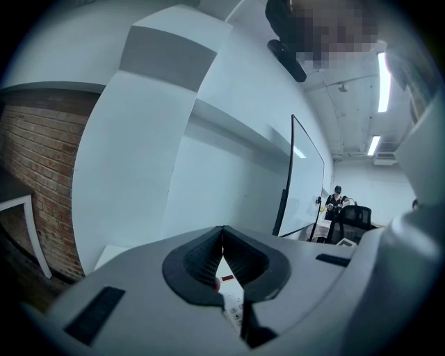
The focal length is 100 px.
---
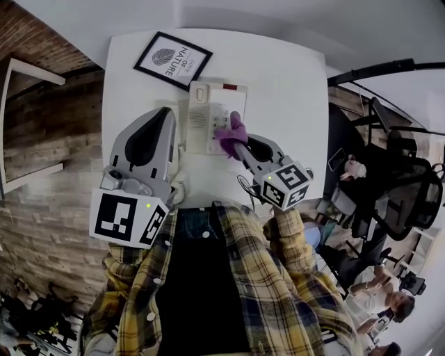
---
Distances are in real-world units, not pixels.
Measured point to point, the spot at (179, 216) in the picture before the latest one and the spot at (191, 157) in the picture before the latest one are 36 centimetres apart.
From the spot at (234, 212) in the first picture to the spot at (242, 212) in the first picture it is 9 centimetres.
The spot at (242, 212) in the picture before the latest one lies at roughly 82 centimetres from the camera.
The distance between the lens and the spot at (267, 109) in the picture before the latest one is 70 centimetres.
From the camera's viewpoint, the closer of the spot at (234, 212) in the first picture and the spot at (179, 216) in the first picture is the spot at (179, 216) in the first picture.
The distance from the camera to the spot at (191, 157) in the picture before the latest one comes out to 60 centimetres.
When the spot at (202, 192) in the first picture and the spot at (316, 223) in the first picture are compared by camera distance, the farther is the spot at (316, 223) in the first picture.
